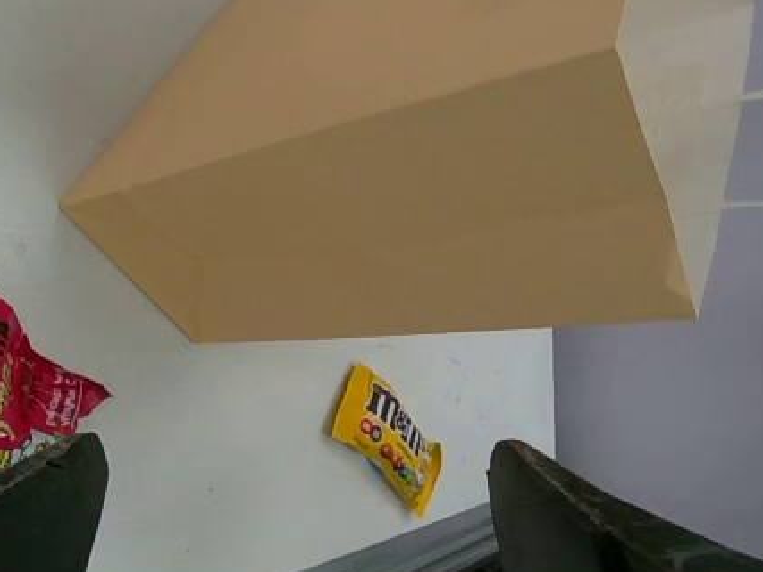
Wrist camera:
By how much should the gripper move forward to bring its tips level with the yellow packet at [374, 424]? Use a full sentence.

Only counting the approach direction, the yellow packet at [374, 424] is forward of the fingertip plane by 21.7 centimeters.

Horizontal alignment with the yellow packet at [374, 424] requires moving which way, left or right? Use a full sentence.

Compared with the jaws, the yellow packet at [374, 424] is off to the right.

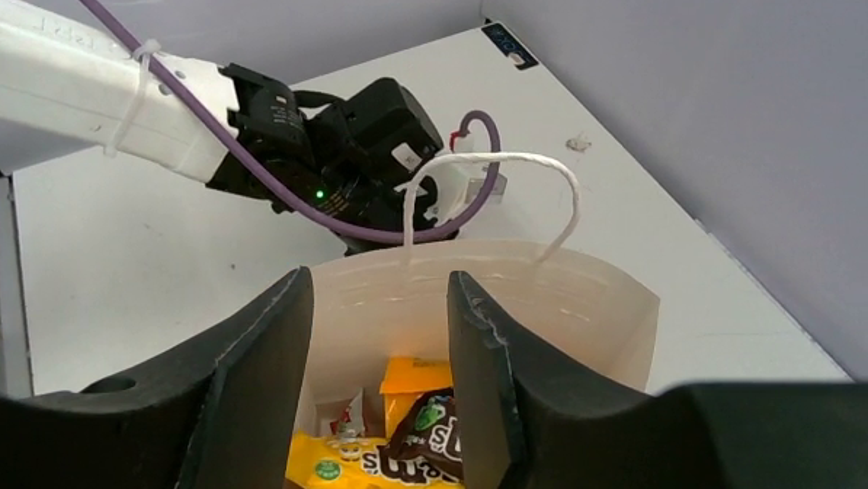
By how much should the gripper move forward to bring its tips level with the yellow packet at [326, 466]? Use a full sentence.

Only counting the approach direction, the yellow packet at [326, 466] is forward of the fingertip plane by 1.7 centimeters.

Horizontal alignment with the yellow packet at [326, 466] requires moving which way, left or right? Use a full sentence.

Compared with the jaws, the yellow packet at [326, 466] is off to the left.

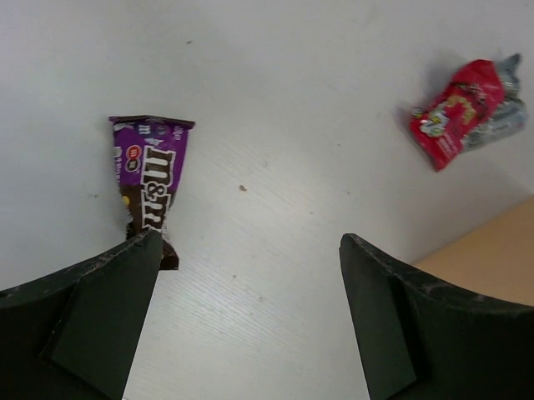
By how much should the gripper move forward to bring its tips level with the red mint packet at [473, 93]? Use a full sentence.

Only counting the approach direction, the red mint packet at [473, 93] is forward of the fingertip plane by 20.5 centimeters.

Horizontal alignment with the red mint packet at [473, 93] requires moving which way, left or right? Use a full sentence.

Compared with the jaws, the red mint packet at [473, 93] is off to the right.

